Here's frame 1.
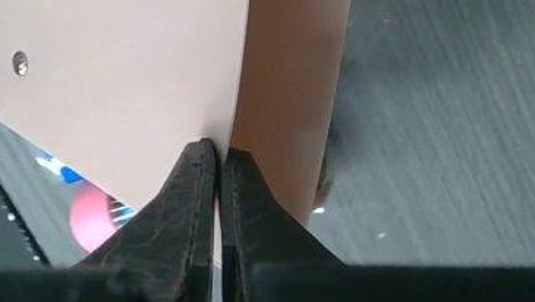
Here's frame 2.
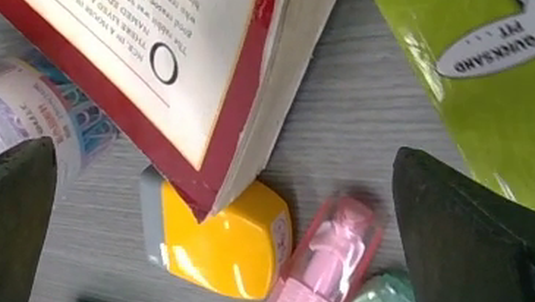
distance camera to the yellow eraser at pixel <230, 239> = 21.5 cm
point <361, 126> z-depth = 19.5 cm
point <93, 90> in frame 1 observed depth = 17.4 cm
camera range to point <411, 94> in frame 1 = 24.3 cm
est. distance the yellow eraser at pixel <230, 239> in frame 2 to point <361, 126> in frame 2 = 5.9 cm
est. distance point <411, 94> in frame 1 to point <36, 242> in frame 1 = 25.9 cm
